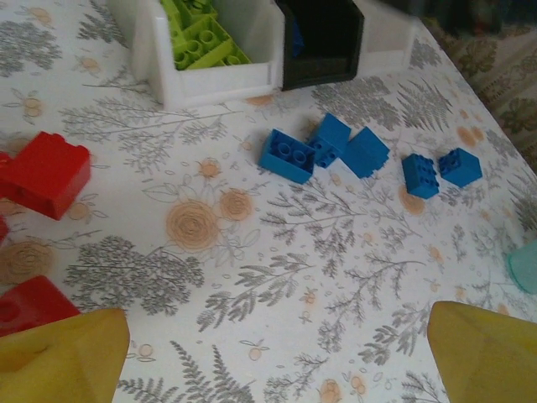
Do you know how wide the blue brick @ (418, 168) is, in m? Roughly 0.034 m
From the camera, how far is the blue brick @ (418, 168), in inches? Roughly 15.0 in
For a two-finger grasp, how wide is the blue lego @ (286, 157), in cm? Roughly 5.1 cm
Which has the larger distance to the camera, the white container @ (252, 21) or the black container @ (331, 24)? The black container
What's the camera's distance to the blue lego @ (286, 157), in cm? Roughly 29.9 cm
